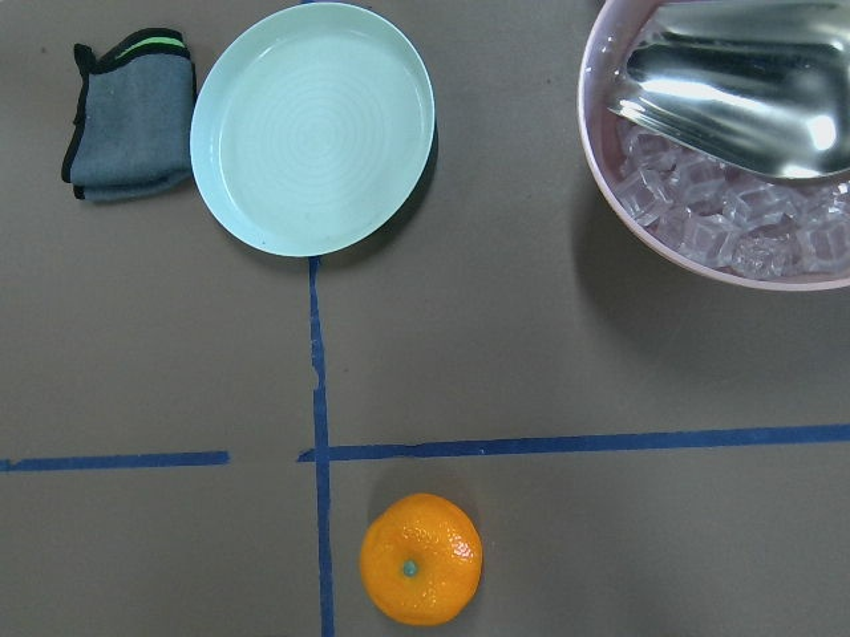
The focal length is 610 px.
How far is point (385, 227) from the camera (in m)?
0.438
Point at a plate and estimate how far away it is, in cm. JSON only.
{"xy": [314, 116], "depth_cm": 45.6}
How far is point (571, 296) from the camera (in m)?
0.404
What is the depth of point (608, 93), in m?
0.342
